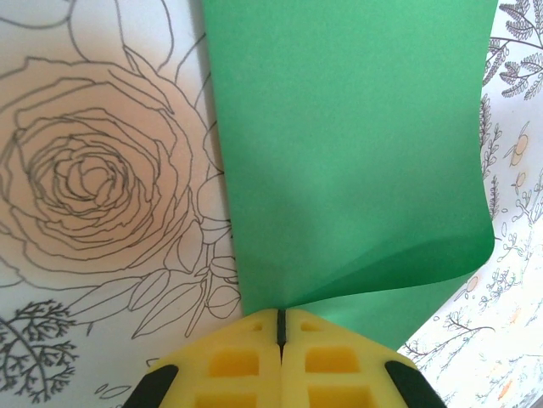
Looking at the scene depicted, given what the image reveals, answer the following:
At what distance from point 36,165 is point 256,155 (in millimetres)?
40

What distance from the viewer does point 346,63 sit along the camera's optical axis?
0.251 feet

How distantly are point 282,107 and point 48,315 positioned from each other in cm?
6.1

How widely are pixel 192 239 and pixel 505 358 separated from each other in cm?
28.0

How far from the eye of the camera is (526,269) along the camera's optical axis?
0.202 metres

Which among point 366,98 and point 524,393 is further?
point 524,393

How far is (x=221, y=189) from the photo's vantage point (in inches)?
2.81

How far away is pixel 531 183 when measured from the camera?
0.528 feet

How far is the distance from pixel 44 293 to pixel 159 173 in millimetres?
30

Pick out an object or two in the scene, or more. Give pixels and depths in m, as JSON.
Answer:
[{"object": "worktop", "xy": [93, 178], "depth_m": 0.057}]

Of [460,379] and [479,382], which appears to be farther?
[479,382]

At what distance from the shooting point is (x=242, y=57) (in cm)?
6.4

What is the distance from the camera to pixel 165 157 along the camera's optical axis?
0.063 m

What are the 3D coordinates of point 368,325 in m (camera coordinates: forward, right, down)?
(0.119, 0.034, 0.044)

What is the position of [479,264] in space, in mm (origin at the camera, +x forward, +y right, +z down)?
(150, 94, 27)

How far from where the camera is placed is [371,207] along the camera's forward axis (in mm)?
98

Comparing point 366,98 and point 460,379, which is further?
point 460,379

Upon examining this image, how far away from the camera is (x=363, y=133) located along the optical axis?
87 mm
